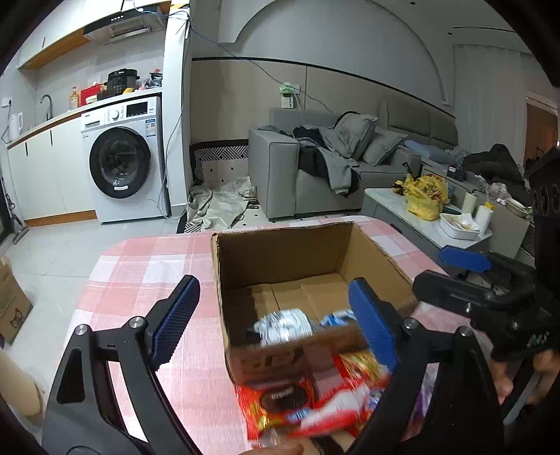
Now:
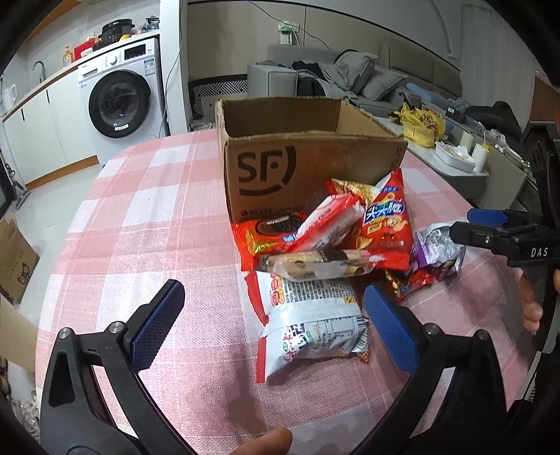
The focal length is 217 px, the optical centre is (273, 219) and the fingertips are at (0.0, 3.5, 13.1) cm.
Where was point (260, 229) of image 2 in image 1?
[264, 404]
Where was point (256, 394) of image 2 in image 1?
out of view
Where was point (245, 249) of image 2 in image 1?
[250, 418]
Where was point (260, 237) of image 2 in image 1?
[265, 413]
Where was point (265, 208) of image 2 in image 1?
[269, 377]
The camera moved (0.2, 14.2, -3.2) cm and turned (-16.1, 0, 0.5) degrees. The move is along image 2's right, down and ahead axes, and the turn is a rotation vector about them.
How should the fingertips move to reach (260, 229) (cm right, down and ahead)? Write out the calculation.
In image 1: (264, 404)
Lens distortion: too large to triangulate
Depth by eye ≈ 29.4 cm
Right of the camera = (x - centre x) × depth / focal length = (260 - 273) × 29.4 / 217 = -1.8 cm
Down from the camera = (y - centre y) × depth / focal length = (229 - 219) × 29.4 / 217 = 1.4 cm
Offset = (right, down, depth) - fingertips = (-1.8, 1.4, 29.4) - (0.0, 3.5, 13.1) = (-1.8, -2.1, 16.3) cm
Between the fingers? no
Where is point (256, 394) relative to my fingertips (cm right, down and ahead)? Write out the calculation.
In image 1: out of view, so can't triangulate
Depth by eye ≈ 16.5 cm
Right of the camera ≈ -1.7 cm
Down from the camera ≈ 17.7 cm
Offset = (right, down, depth) - fingertips = (-1.7, 17.7, 16.5) - (0.0, 3.5, 13.1) = (-1.7, 14.2, 3.4) cm
Between the fingers? no
